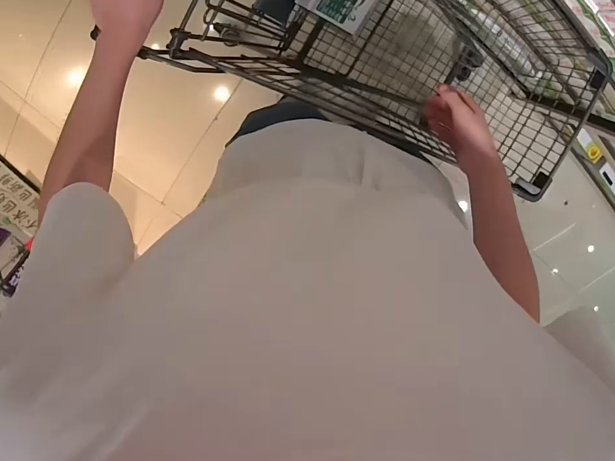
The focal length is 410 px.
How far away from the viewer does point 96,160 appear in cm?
39.2

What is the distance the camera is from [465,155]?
1.776 feet

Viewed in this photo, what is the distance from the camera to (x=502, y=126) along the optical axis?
911 mm

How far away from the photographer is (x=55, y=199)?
296 mm

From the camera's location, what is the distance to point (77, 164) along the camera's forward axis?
1.210 ft

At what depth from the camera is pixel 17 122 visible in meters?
1.29

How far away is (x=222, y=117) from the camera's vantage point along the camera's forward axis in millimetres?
1416

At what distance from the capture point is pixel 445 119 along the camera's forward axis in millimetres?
625
